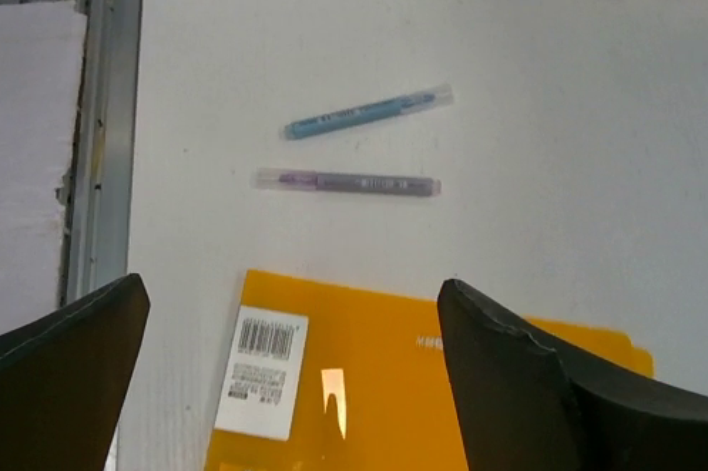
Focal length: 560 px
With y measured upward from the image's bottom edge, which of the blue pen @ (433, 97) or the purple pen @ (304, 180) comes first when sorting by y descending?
the blue pen
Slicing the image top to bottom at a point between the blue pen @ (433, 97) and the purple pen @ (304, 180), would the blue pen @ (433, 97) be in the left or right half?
right
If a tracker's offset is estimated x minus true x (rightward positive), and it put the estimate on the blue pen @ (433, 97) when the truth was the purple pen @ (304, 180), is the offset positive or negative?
positive
